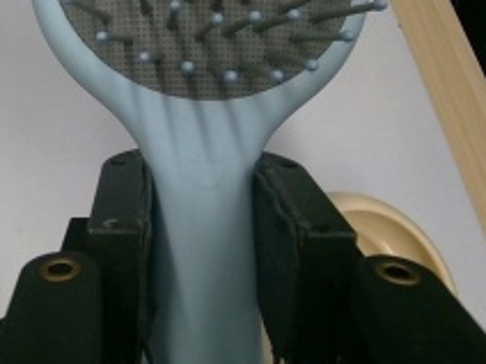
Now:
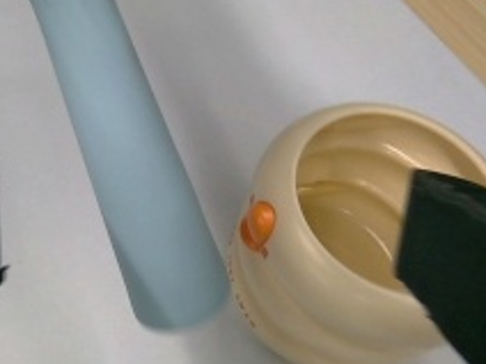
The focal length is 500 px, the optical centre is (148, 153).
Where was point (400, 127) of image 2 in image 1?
[393, 227]
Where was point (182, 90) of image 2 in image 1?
hidden
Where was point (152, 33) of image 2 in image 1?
hidden
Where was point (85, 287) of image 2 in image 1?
hidden
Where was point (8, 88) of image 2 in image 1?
[42, 50]
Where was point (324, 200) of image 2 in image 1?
hidden
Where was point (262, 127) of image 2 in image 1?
hidden
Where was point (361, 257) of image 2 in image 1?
hidden
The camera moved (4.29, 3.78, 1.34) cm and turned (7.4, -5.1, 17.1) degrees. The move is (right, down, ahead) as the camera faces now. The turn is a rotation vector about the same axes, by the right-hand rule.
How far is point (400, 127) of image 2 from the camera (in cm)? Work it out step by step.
Match in image 1: (393, 227)
Lens distortion: small
Corrected for the turn = (393, 227) rotated by (-7.4, 5.1, -17.1) degrees = (478, 211)
Disparity in y = 211 - 127 = 84 px
Pixels from centre = 211 - 153 = 58 px
Depth = (focal length * move down - pixels from centre * move ahead) / disparity = (500 * 3.78 - 58 * 1.34) / 84 = (1890 - 77.72) / 84 = 1812.28 / 84 = 21.6 cm
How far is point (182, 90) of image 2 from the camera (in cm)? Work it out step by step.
Match in image 1: hidden, so can't triangulate
Depth by eye: about 33.9 cm
